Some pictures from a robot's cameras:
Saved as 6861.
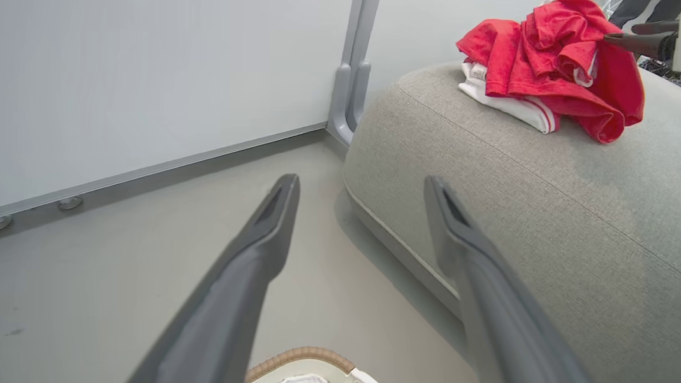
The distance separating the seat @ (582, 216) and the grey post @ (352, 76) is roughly 582 mm.
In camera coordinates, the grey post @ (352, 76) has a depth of 754 mm.
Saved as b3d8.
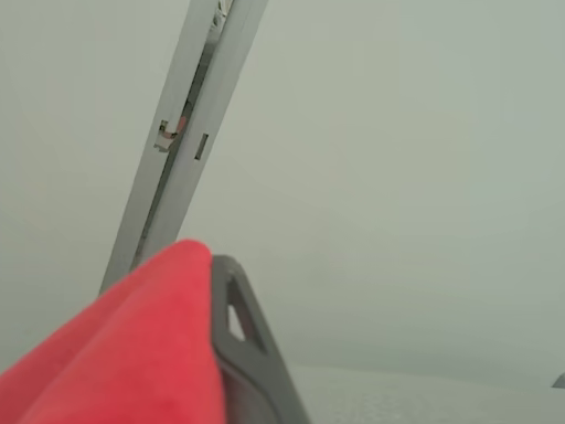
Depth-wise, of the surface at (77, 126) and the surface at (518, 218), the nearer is the surface at (77, 126).
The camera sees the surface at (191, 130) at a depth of 661 mm.
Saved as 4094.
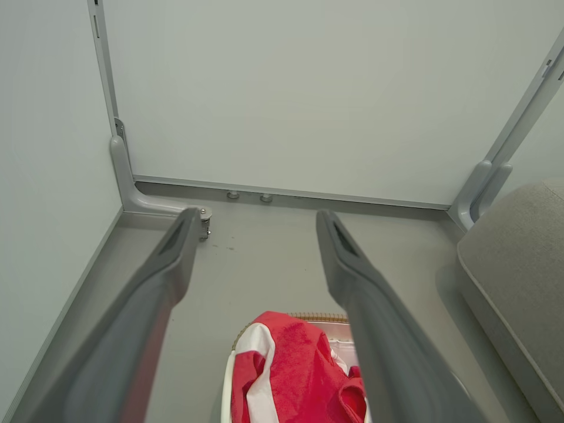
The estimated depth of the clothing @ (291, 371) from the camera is 380 mm.
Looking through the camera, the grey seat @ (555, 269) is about 476 mm away.
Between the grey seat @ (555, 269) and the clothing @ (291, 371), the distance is 443 mm.
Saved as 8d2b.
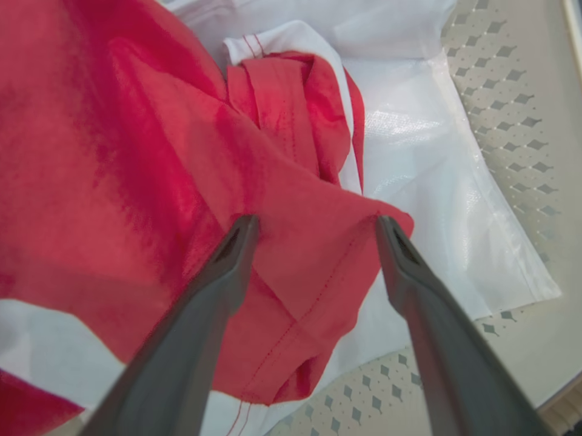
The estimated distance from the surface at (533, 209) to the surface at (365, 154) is 102 mm.
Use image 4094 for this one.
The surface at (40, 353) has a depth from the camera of 372 mm.
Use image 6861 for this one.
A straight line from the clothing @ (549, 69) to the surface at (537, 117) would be 59 mm long.
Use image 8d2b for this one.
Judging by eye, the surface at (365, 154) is 185 mm from the camera.
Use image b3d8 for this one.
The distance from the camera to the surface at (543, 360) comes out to 1154 mm.
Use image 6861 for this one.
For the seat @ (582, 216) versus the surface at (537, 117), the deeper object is the surface at (537, 117).
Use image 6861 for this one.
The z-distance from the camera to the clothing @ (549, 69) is 351 mm.
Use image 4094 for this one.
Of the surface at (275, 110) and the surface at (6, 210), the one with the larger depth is the surface at (275, 110).
